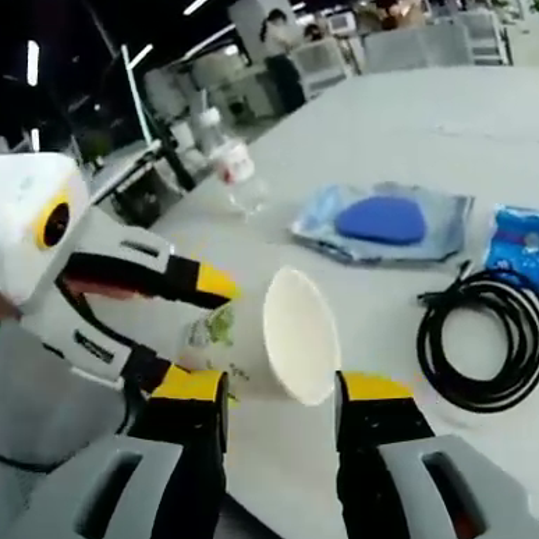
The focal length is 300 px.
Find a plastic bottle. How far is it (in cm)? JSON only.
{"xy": [224, 151], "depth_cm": 40.5}
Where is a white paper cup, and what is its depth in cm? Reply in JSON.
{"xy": [272, 337], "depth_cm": 13.0}
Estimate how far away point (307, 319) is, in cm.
15.3
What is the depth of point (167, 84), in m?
4.210
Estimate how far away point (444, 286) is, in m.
0.227
